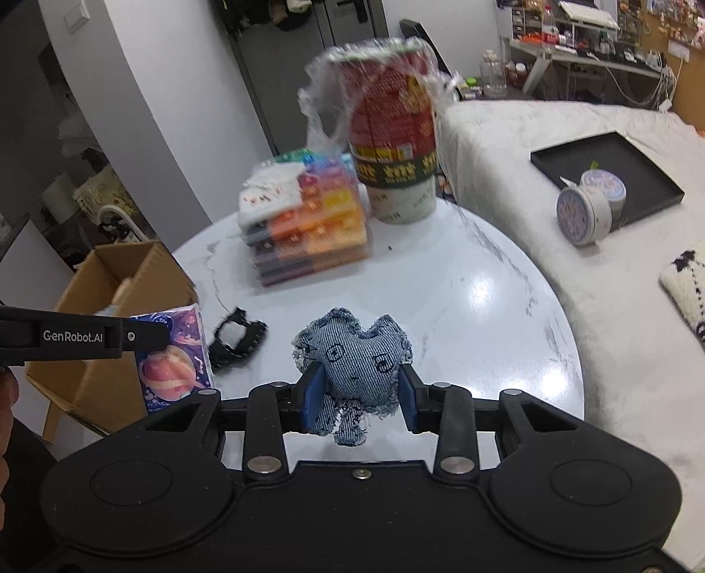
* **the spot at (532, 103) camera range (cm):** 108
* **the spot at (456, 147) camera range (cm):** 104
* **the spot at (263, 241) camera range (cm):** 34
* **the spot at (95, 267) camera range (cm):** 34
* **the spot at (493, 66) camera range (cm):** 114
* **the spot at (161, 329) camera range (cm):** 18
